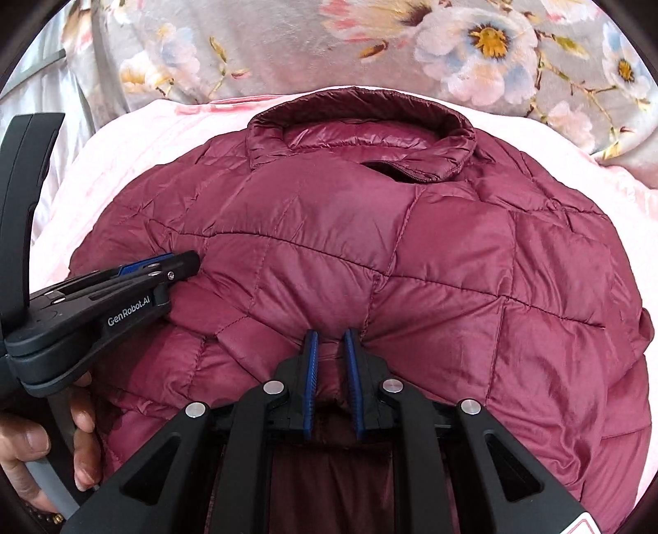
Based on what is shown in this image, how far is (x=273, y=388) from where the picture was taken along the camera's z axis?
0.246 feet

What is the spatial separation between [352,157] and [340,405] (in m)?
0.210

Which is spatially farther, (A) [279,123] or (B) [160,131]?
(B) [160,131]

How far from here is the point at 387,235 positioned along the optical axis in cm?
12.7

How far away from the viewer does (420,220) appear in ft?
0.421

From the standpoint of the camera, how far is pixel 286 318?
122mm

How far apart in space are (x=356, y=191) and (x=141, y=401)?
0.162 m

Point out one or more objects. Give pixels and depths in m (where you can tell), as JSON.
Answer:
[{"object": "white sheet", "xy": [29, 99]}, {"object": "maroon quilted puffer jacket", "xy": [411, 255], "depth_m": 0.120}, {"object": "pink blanket", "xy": [136, 148], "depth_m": 0.337}]

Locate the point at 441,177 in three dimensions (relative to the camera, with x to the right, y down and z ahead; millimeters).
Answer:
(81, -72, 165)

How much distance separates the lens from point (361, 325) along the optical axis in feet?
0.387

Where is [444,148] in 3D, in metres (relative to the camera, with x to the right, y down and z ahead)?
(0.099, -0.111, 0.186)

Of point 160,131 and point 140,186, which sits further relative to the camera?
point 160,131

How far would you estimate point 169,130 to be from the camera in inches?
14.83

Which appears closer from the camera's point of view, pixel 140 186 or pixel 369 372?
pixel 369 372

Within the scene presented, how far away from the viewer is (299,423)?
0.065m

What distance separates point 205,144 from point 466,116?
15.30 inches

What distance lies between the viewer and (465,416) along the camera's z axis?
58 millimetres

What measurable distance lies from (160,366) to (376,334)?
110mm
